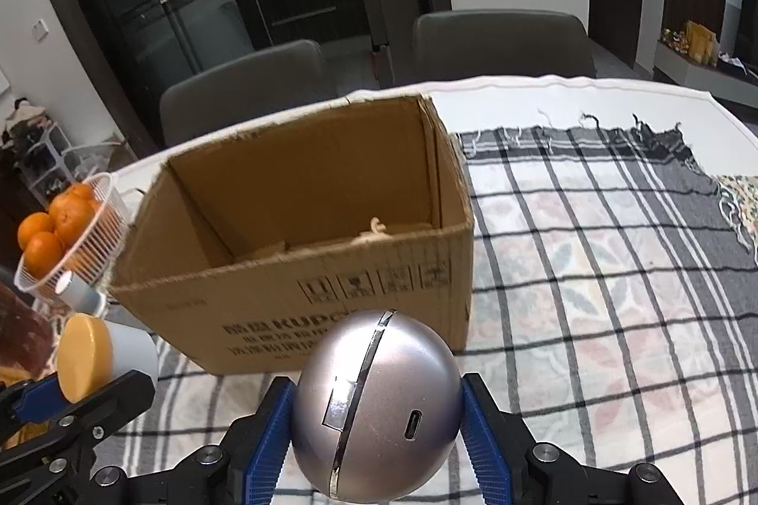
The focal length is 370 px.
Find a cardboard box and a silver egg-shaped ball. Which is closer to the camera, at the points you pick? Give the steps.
Cardboard box: pixel (255, 301), depth ~ 20.6 cm
Silver egg-shaped ball: pixel (377, 403), depth ~ 9.7 cm
Compare the depths: 9.7 < 20.6
Answer: silver egg-shaped ball
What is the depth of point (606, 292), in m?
0.289
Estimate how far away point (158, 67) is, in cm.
121.8
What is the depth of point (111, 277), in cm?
19.8
